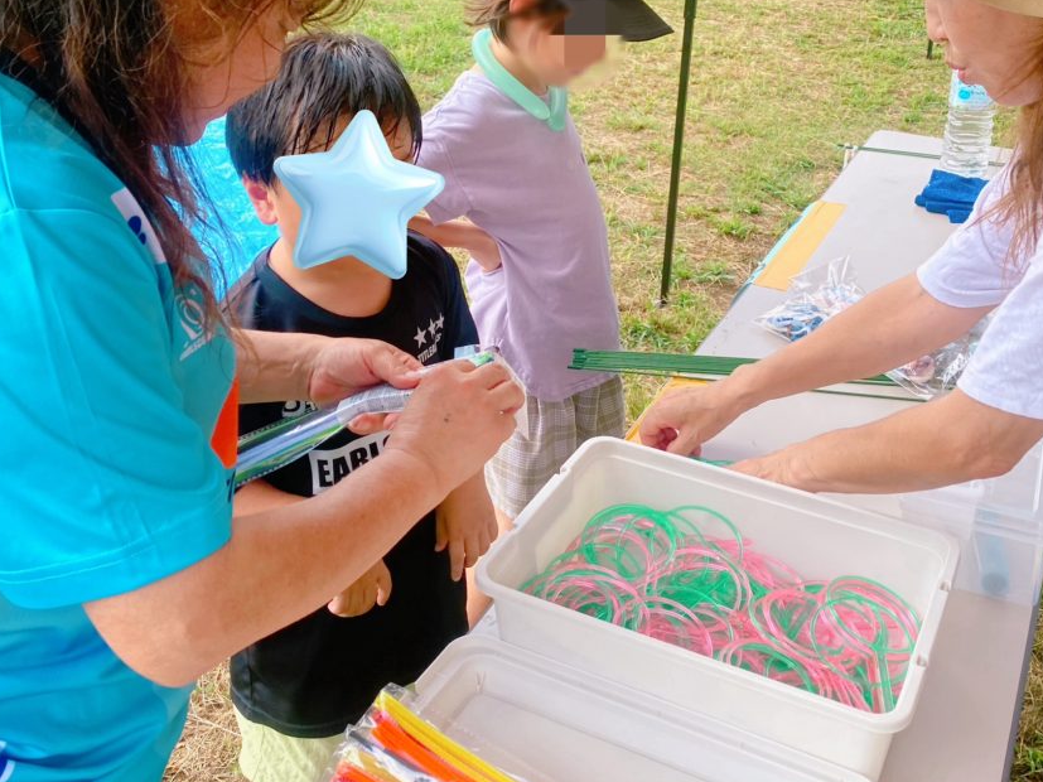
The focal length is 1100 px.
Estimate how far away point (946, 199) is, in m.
2.652
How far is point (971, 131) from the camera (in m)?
3.051
